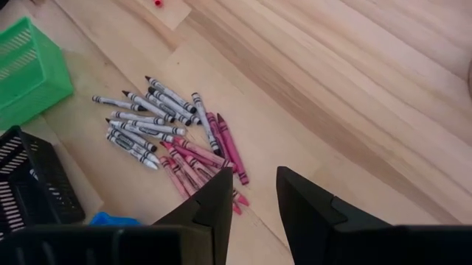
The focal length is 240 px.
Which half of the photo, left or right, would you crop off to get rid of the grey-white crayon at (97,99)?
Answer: Left.
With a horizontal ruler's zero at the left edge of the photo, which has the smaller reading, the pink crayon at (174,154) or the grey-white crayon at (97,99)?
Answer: The grey-white crayon.
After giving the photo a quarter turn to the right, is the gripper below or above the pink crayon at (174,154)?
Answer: Below.
